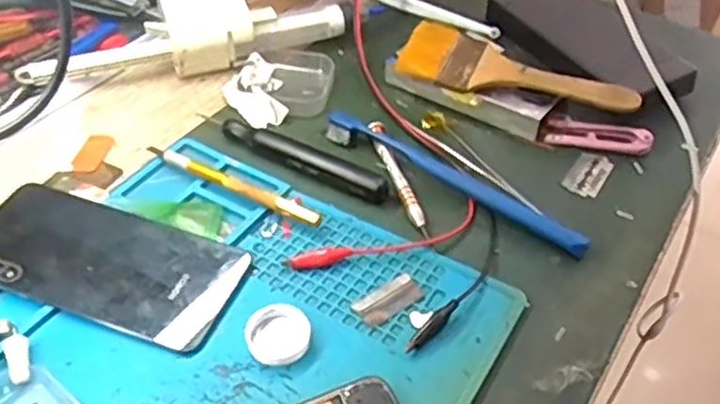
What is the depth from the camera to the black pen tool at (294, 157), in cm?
46.2
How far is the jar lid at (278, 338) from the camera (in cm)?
36.0
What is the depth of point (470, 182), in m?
0.440
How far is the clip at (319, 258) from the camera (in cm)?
39.7
